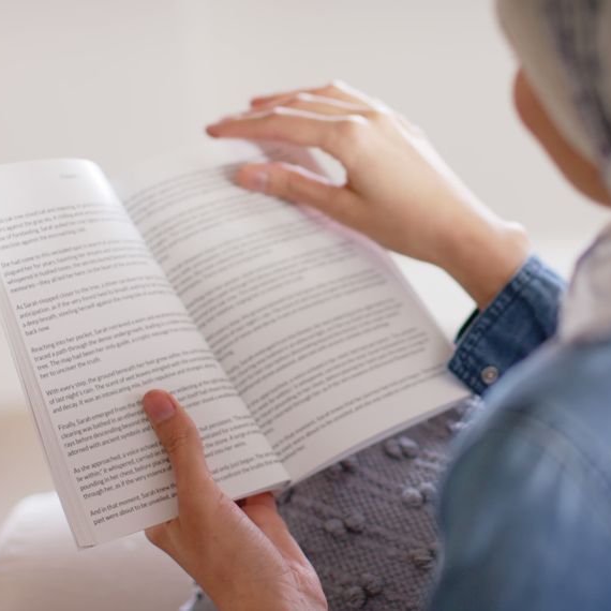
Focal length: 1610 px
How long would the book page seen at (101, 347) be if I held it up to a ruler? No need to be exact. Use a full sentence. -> The object referred to as the book page seen at (101, 347) is roughly 8 in long.
